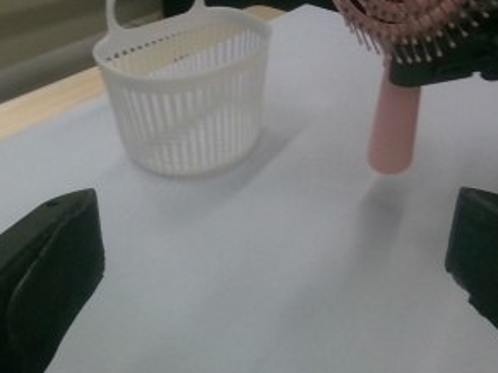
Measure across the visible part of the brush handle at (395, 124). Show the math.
True size: about 2.4 cm
Edge pixels: (374, 121), (414, 128)
Size in the image = sqrt((414 - 374)^2 + (128 - 121)^2) = 41 px
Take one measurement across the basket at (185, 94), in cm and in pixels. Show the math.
True size: about 11.8 cm
Edge pixels: (100, 68), (263, 82)
Size in the image = sqrt((263 - 100)^2 + (82 - 68)^2) = 164 px
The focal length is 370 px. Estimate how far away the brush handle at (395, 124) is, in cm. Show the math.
Distance = focal length * true size / size in the image = 370 * 2.4 / 41 = 21.7 cm
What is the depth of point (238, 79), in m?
0.257
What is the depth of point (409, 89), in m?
0.203
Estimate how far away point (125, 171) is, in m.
0.303
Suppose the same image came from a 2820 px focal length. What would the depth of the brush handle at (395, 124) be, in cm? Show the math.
Distance = focal length * true size / size in the image = 2820 * 2.4 / 41 = 165.1 cm
